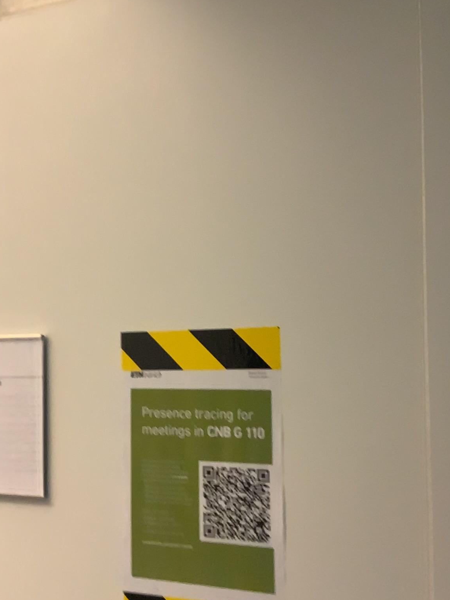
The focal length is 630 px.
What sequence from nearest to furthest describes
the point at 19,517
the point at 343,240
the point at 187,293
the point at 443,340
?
the point at 443,340 → the point at 343,240 → the point at 187,293 → the point at 19,517

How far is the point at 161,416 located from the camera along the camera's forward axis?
771 mm

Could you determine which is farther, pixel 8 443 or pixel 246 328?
pixel 8 443

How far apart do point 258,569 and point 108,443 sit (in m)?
0.24

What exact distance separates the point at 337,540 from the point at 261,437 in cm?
14

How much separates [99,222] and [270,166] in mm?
235

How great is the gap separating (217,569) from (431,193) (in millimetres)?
495

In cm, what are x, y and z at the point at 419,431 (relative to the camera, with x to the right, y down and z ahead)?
(21, 14, 66)

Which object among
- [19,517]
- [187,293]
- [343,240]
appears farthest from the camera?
[19,517]

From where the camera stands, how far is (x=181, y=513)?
758mm

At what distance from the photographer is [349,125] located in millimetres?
709

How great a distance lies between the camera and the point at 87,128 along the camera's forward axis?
834 millimetres

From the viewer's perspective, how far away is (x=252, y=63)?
2.48ft

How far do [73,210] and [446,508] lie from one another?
577 mm

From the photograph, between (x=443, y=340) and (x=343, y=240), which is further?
(x=343, y=240)

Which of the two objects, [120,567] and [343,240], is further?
[120,567]

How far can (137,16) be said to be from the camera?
817mm

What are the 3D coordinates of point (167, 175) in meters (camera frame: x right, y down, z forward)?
(-0.07, -0.15, 0.79)

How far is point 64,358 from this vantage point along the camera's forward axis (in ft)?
2.72

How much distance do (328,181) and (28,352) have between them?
1.48ft

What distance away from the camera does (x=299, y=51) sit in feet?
2.41

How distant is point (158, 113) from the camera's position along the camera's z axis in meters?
0.80

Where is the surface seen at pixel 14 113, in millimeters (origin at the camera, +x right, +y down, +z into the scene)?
(-290, -256, 879)
